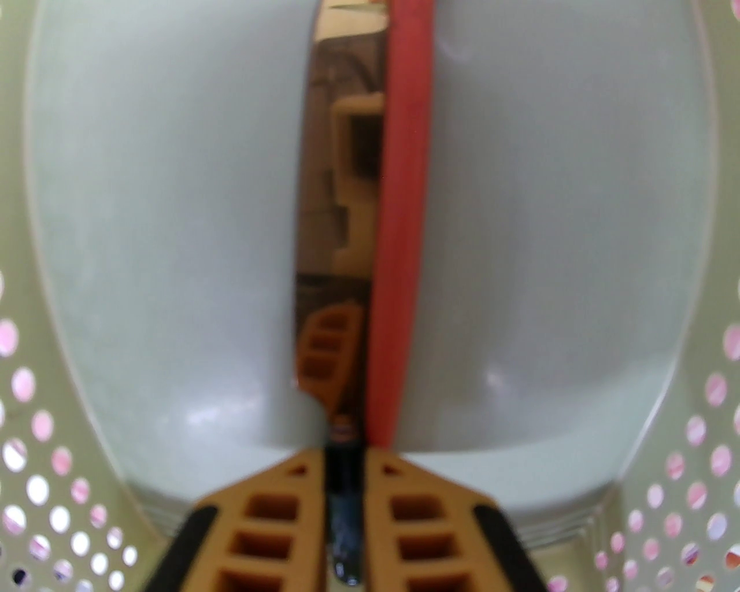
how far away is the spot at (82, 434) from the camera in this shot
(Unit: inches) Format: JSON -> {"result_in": 3.8}
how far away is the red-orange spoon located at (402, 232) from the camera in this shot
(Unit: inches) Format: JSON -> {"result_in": 2.7}
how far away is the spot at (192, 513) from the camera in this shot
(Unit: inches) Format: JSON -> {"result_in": 2.2}
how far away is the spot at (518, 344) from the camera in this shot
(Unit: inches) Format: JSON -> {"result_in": 3.2}
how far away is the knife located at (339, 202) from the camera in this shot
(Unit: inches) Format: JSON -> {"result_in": 2.8}
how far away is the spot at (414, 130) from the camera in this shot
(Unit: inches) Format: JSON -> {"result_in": 2.4}
